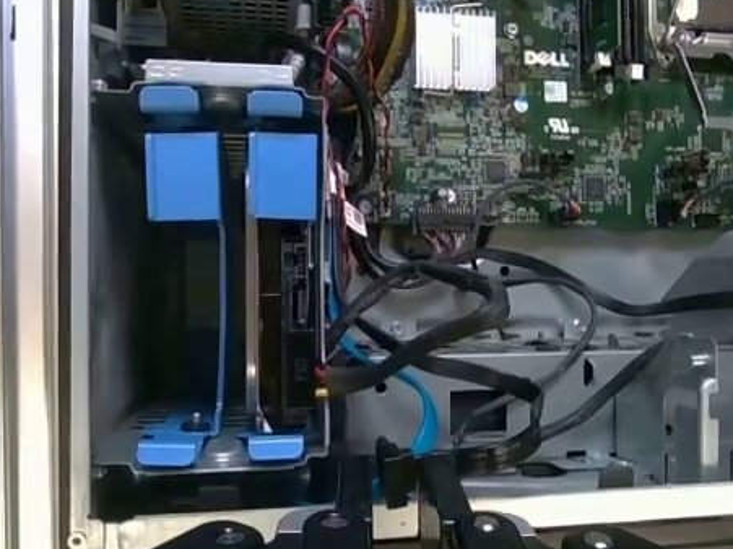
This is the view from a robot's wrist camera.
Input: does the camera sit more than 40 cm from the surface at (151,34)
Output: no
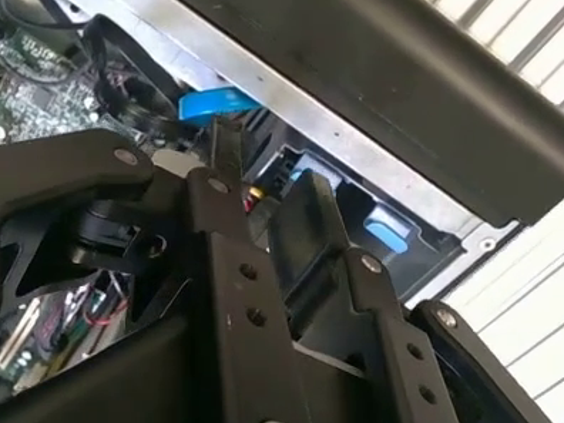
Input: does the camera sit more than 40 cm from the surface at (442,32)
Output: no
